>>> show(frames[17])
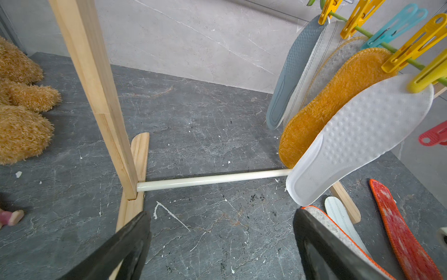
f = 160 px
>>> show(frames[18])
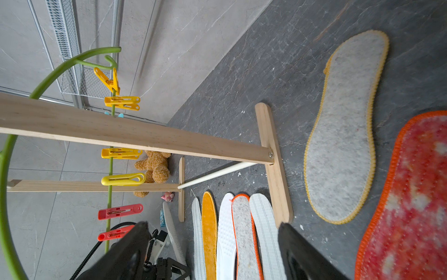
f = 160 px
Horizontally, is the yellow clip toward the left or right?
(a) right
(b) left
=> b
